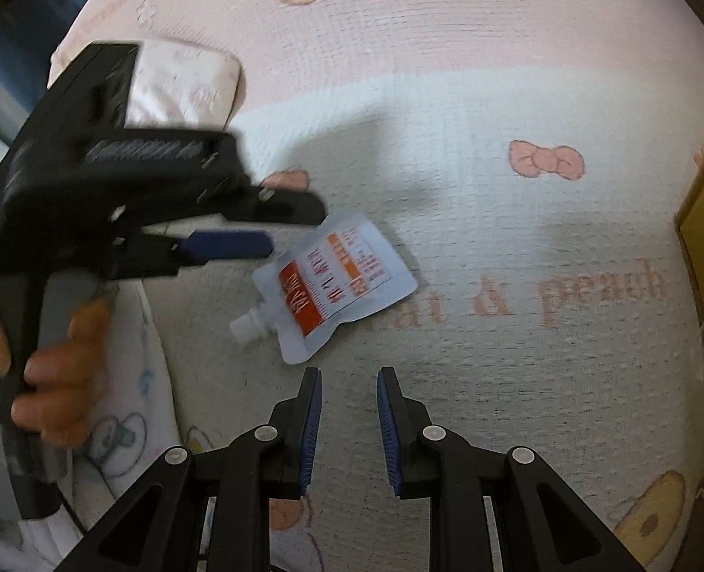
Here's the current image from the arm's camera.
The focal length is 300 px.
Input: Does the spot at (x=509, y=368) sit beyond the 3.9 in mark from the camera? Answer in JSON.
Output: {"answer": true}
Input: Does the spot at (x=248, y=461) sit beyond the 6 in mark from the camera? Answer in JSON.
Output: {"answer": false}
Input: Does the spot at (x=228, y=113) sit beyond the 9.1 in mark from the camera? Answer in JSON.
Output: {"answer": true}
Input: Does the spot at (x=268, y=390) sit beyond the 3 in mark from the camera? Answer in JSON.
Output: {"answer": true}
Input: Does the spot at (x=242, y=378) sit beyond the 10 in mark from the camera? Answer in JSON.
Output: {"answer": false}
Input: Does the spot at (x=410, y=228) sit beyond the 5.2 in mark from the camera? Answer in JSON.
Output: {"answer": true}
